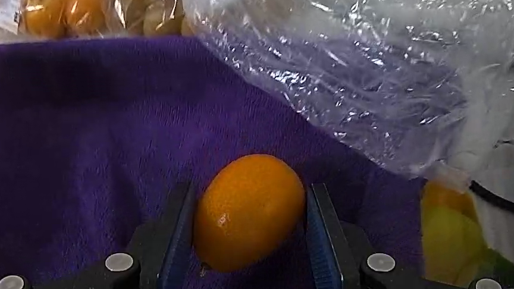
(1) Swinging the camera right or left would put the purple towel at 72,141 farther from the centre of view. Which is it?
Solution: Right
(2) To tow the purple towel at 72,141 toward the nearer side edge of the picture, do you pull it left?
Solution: Yes
